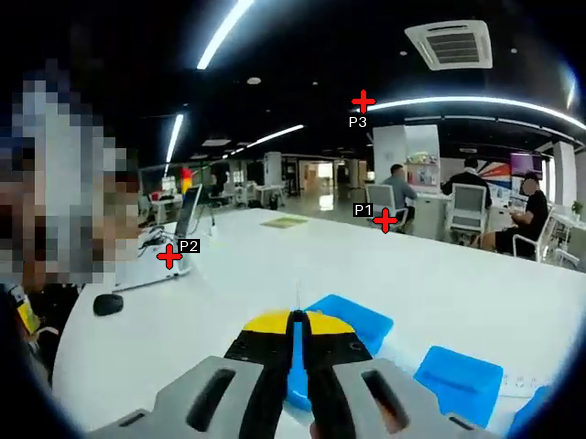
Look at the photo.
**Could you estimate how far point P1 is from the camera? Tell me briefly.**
2.42 m or so.

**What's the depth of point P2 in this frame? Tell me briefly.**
Somewhere near 0.58 m.

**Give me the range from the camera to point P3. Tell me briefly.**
Somewhere near 2.92 m.

